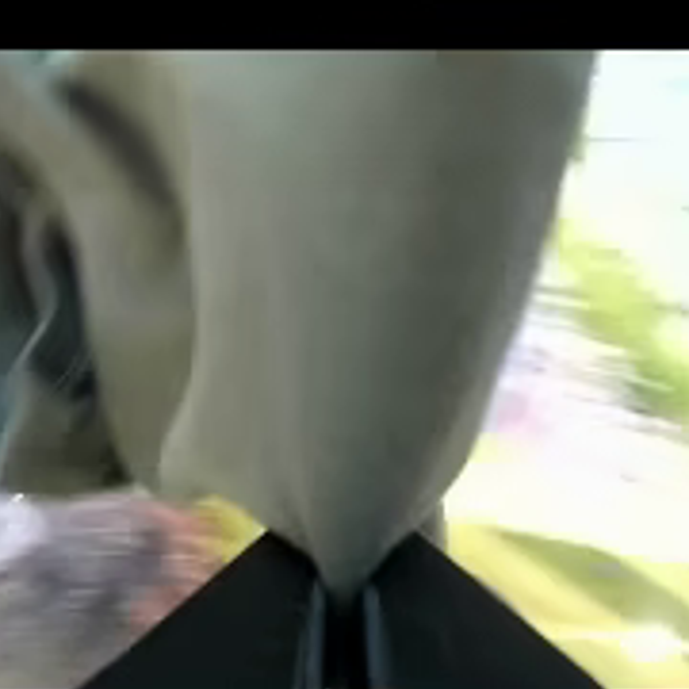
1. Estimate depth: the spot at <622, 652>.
357 mm.
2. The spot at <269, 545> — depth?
134 mm.
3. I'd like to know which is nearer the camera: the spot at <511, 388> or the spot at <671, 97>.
The spot at <671, 97>.
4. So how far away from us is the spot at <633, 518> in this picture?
342 mm.
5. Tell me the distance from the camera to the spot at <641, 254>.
315 mm.
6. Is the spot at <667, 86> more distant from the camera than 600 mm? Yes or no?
No.
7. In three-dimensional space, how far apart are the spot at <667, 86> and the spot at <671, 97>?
4 mm.
